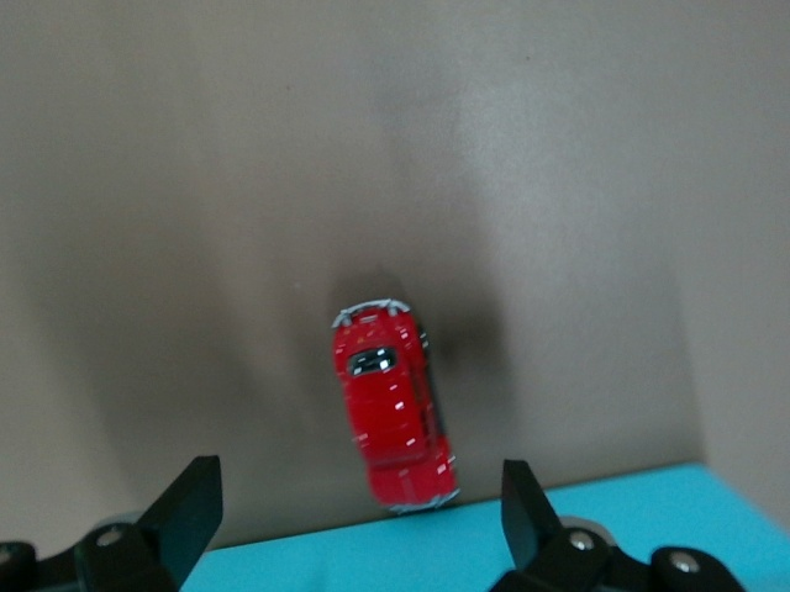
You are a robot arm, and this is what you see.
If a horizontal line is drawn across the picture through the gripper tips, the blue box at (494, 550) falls below it.
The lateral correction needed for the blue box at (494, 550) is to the right.
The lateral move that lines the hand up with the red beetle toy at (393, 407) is 9 mm to the right.
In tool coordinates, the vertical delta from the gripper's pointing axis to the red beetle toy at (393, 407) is 2 mm up.
